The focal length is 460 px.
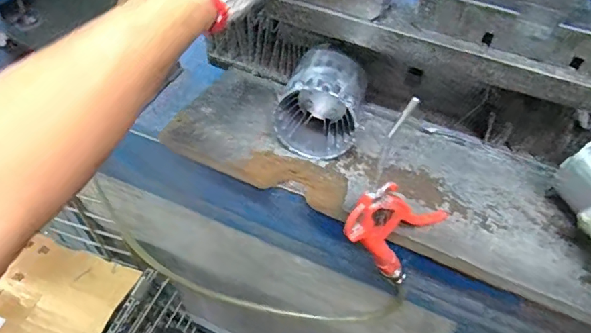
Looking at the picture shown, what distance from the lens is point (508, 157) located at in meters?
0.554

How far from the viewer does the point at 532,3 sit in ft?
1.414

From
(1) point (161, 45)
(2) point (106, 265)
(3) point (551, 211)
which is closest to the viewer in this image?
(1) point (161, 45)

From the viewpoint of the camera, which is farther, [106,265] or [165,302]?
[165,302]

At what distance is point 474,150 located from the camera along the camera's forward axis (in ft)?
1.861

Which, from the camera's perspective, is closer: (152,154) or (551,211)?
(551,211)

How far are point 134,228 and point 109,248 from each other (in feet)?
0.187

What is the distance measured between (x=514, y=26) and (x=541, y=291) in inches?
9.59

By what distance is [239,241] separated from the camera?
83.0cm

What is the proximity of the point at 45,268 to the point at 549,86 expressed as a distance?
0.788 meters

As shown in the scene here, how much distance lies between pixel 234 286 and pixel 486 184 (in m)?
0.488

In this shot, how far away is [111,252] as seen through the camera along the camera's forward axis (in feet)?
2.543

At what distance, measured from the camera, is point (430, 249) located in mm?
457

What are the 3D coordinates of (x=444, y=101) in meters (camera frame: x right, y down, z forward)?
(0.189, -0.082, 0.588)

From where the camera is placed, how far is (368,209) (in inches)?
15.39

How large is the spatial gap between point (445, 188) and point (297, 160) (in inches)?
6.58

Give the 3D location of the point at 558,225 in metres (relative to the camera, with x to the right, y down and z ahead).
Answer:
(0.272, 0.061, 0.480)

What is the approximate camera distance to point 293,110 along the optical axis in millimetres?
537

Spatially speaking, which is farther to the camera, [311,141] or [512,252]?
[311,141]

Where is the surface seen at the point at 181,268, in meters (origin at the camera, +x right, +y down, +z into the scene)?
(-0.200, 0.177, 0.809)

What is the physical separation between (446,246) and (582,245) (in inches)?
5.41

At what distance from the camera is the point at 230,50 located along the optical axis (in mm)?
634

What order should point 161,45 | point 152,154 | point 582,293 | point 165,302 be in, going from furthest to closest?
point 165,302
point 152,154
point 582,293
point 161,45
